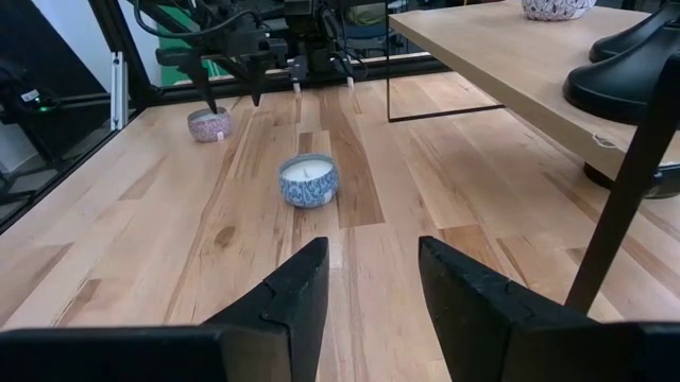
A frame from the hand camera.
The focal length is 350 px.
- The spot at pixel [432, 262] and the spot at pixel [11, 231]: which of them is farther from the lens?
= spot at pixel [11, 231]
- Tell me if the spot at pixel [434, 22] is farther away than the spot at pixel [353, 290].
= yes
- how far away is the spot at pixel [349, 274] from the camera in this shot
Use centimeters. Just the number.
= 28
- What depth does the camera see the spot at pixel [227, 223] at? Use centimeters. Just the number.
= 35
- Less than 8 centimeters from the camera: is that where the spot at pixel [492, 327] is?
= yes
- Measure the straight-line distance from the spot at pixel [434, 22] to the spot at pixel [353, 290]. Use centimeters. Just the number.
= 29
